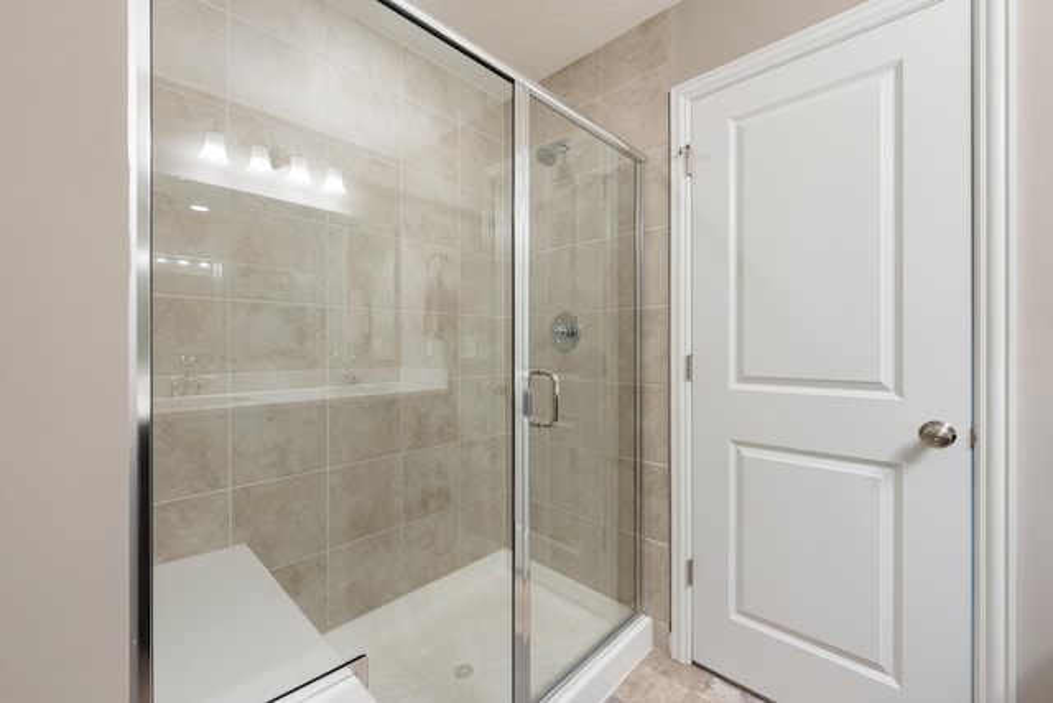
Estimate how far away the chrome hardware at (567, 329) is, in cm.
153.6
